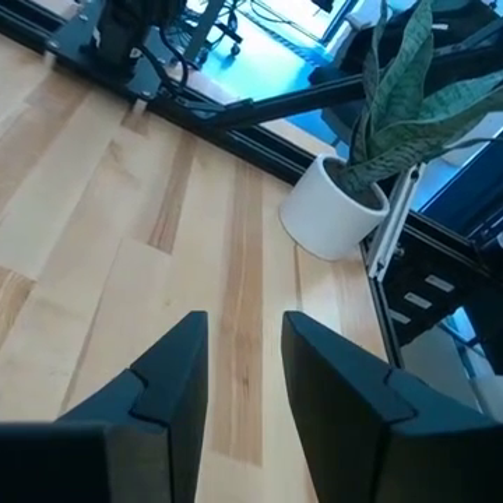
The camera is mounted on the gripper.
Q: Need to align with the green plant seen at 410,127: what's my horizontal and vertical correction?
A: Right by 0.170 m; up by 0.026 m
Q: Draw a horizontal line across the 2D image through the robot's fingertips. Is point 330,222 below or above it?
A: Above
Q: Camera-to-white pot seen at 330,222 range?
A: 0.468 m
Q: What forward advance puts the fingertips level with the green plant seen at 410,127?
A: 0.321 m
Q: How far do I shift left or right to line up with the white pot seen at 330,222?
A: Right by 0.116 m
